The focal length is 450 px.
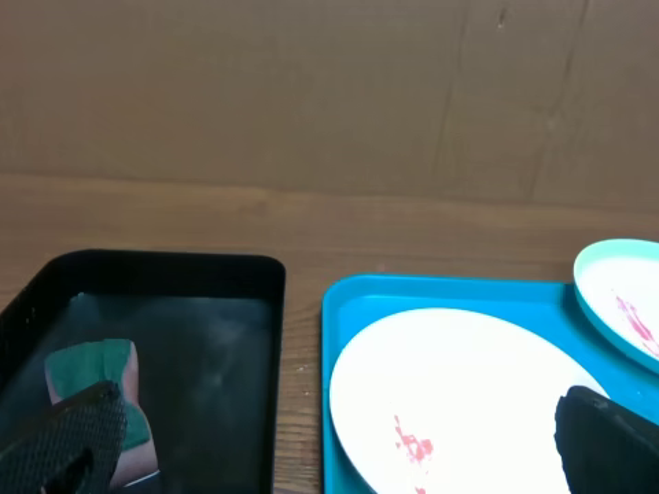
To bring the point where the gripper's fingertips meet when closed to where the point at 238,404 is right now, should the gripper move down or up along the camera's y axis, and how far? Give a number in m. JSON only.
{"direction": "down", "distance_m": 0.069}

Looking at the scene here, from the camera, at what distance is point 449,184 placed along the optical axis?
0.62 meters

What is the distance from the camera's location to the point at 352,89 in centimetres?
56.2

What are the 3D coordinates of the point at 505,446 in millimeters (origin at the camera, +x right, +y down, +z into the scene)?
(111, 126, 276)

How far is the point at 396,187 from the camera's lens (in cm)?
62.5

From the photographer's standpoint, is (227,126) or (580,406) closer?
(580,406)

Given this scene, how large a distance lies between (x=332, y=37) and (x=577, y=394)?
20.80 inches

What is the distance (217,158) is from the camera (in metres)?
0.60

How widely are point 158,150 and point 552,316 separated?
0.51m

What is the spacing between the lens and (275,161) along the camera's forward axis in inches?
23.87

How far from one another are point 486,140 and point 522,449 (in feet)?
1.41

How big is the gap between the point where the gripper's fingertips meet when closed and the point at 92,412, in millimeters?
48

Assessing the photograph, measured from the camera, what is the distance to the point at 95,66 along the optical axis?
54.7cm

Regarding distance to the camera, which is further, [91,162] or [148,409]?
[91,162]

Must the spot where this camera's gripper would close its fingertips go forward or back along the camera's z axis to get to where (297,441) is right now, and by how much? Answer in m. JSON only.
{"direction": "forward", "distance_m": 0.180}

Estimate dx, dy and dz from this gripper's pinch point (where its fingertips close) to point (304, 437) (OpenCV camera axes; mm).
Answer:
(-18, 84, 182)

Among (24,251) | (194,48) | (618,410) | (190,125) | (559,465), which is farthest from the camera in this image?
(190,125)

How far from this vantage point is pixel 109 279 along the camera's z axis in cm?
37.3

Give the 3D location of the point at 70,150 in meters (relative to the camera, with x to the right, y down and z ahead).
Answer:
(-0.343, -0.129, 0.599)

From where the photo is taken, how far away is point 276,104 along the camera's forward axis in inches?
22.49

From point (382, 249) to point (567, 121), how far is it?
0.32 meters

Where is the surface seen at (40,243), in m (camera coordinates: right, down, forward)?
(-0.290, -0.003, 0.453)

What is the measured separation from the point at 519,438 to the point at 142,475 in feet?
0.74

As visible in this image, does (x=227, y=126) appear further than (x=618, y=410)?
Yes

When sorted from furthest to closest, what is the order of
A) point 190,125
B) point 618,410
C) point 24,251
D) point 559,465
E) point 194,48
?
1. point 190,125
2. point 194,48
3. point 24,251
4. point 559,465
5. point 618,410

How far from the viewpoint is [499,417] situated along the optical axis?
0.964ft

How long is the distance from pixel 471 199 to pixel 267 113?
0.31 meters
